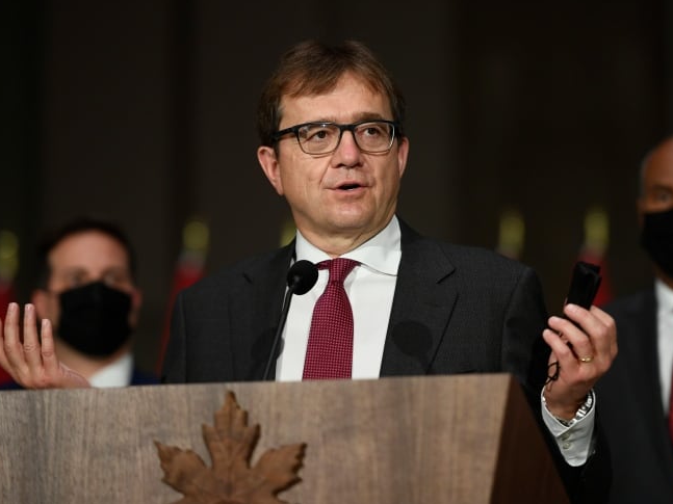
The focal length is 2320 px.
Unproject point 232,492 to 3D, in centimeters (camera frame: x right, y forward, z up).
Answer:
(-15, 335, -35)

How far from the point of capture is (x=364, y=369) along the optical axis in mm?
4348

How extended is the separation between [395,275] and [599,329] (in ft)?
3.60

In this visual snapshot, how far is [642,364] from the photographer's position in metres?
6.32

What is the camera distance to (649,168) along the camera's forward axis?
7111mm

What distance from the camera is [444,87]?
12419 millimetres

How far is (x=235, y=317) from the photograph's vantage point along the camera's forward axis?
15.7ft

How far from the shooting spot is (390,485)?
320 cm

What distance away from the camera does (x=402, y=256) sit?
4.68 metres

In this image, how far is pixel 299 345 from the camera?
4493mm

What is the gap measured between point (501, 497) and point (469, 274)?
1397 millimetres

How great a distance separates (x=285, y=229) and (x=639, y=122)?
6.90 feet

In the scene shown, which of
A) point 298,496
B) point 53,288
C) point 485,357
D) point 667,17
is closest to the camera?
point 298,496

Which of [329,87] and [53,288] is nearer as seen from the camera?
[329,87]

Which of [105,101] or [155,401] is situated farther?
[105,101]

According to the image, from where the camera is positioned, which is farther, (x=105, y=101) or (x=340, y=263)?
(x=105, y=101)

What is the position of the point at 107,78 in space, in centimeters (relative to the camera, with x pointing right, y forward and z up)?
(-128, 1301, 97)

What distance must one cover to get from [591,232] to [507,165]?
30.8 inches

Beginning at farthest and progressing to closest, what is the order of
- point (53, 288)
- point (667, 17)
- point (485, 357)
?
point (667, 17) > point (53, 288) > point (485, 357)

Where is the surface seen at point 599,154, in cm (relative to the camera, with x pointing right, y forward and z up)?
(139, 1224, 52)

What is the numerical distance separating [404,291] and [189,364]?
533 mm

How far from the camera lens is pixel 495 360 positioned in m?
4.41

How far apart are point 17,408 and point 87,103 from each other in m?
9.55
